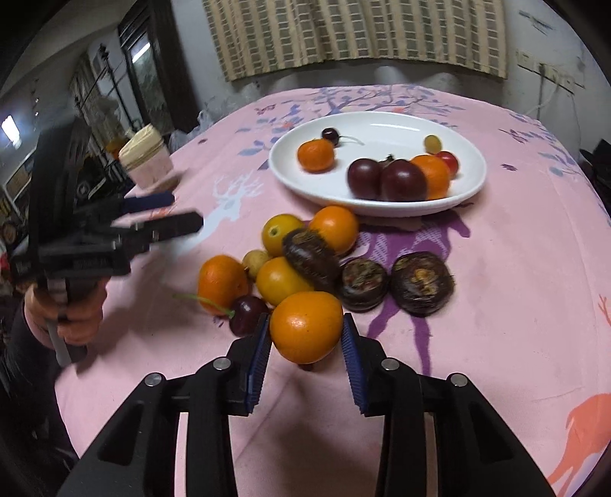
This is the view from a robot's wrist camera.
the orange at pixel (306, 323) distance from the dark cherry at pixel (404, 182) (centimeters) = 13.2
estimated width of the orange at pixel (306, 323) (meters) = 0.035
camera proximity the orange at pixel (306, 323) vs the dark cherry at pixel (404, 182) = orange
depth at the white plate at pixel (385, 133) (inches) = 11.8
